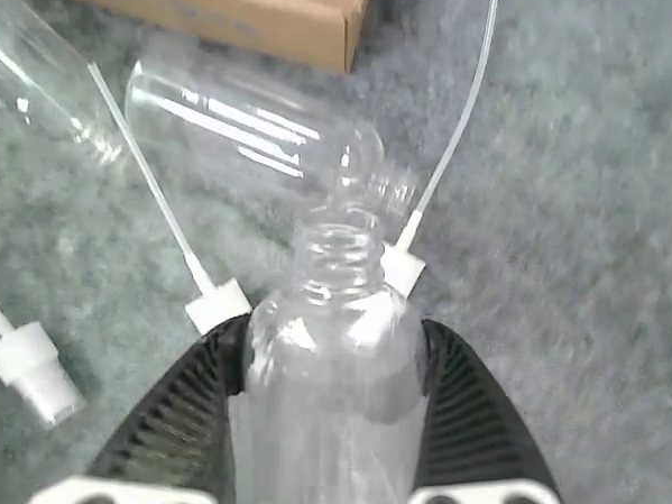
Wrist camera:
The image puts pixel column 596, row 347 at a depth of 8.5 inches.
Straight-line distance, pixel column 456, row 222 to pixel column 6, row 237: 7.9 inches.
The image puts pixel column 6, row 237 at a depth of 9.2 inches.
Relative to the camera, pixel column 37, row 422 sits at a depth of 9.2 inches.
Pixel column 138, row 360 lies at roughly 9.1 inches from the camera.
